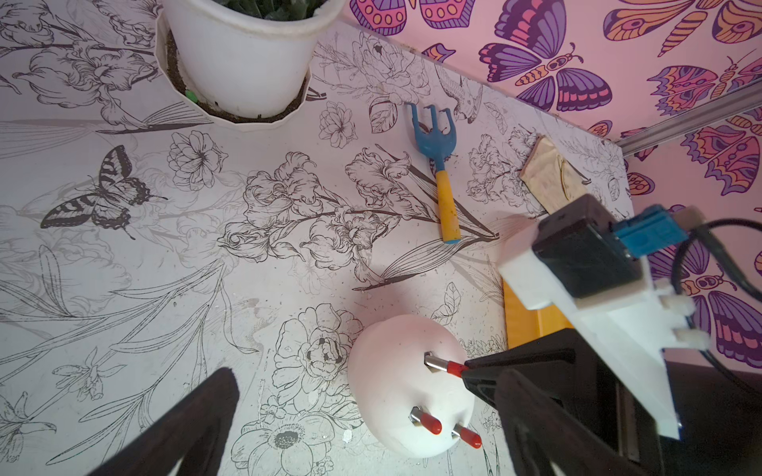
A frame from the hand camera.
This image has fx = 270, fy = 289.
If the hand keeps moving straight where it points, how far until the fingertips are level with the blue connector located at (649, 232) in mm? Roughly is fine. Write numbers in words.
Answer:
twenty-eight millimetres
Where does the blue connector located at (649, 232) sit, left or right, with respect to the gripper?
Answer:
right
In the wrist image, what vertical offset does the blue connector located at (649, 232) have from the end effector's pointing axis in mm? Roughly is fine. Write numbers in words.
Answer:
up: forty-three millimetres
